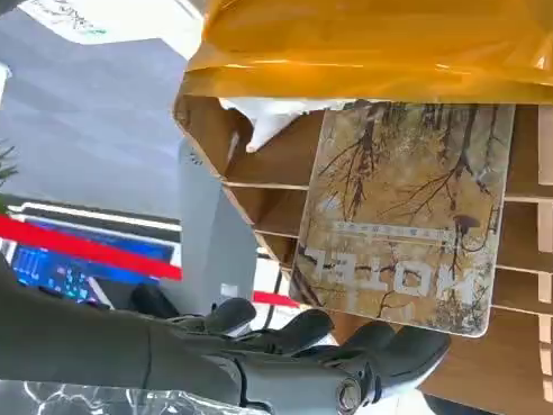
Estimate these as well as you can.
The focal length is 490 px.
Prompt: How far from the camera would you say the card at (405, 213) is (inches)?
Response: 4.8

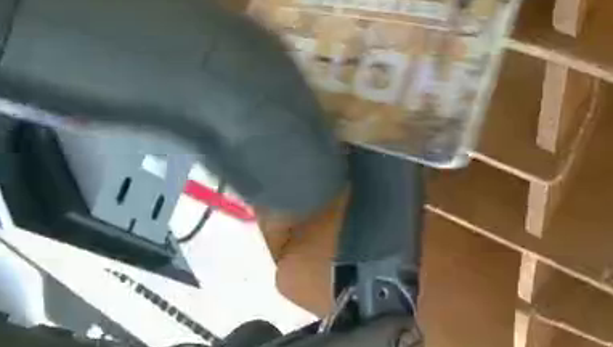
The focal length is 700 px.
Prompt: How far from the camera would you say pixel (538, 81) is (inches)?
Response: 5.2

